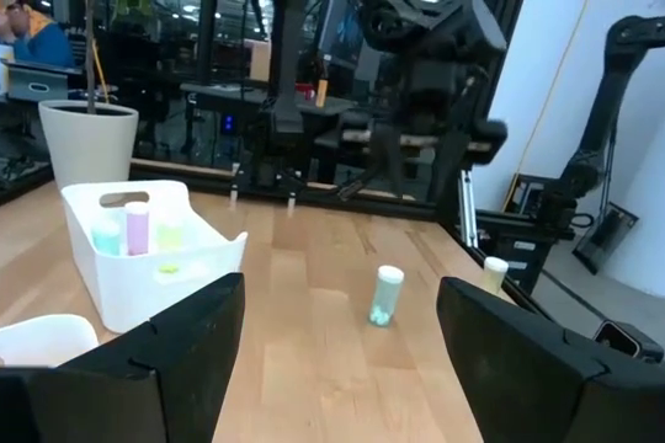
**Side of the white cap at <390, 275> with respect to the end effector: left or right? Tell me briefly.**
I'd say right.

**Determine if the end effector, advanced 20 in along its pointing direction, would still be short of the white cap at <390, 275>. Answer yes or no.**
No

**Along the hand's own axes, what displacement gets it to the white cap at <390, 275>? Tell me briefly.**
It's 2.9 in right, 5.2 in down and 10.6 in forward.

